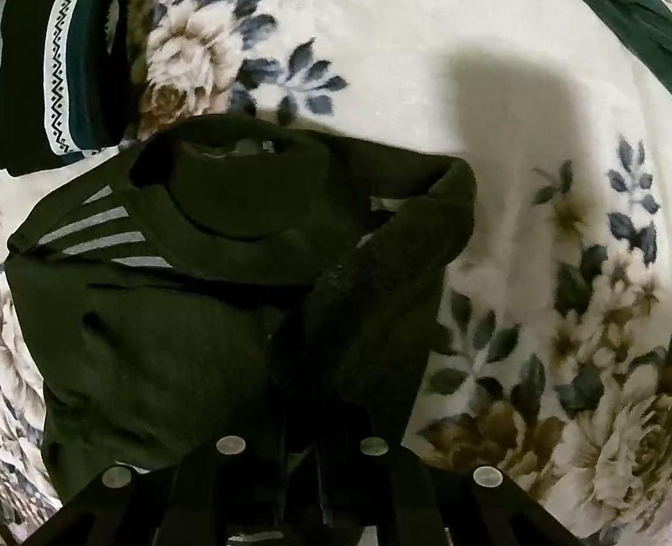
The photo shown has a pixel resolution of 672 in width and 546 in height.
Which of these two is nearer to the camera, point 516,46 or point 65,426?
point 516,46

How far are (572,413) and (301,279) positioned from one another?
23.2cm

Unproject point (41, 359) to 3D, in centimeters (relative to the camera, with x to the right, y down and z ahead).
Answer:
(-26.3, 7.9, 24.6)

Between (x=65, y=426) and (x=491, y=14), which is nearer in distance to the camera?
(x=491, y=14)

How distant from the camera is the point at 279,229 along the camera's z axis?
0.228 m

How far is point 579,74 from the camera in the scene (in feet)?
0.612

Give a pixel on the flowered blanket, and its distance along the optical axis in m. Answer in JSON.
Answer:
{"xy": [513, 159], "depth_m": 0.206}

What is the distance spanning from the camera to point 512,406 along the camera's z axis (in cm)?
23.2

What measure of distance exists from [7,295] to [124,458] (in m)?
0.206

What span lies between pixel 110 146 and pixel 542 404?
367 millimetres

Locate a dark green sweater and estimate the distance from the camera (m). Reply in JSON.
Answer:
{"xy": [159, 345], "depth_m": 0.239}

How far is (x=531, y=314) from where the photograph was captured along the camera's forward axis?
8.74 inches

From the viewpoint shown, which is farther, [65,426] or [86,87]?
[65,426]

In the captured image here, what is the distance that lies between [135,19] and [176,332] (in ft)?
0.817

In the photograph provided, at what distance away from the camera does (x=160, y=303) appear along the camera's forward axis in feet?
0.773

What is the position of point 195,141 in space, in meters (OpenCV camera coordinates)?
(-0.091, -0.087, 0.218)

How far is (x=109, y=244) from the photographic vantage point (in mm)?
242

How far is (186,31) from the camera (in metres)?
0.206

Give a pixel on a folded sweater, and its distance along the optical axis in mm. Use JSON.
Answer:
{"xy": [21, 63], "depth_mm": 162}

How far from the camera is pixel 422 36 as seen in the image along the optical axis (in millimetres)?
196
